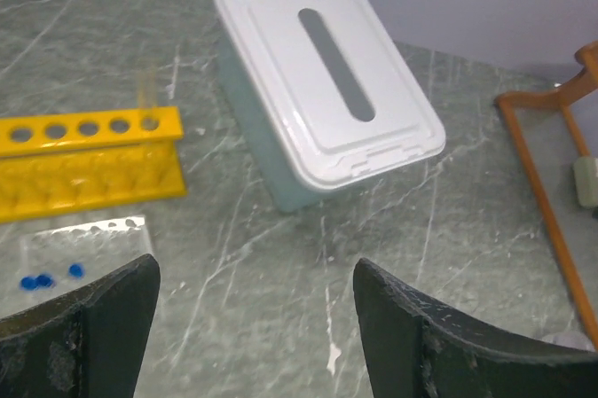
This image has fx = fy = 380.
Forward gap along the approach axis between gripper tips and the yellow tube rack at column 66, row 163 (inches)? 10.2 inches.
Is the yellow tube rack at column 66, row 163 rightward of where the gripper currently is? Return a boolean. false
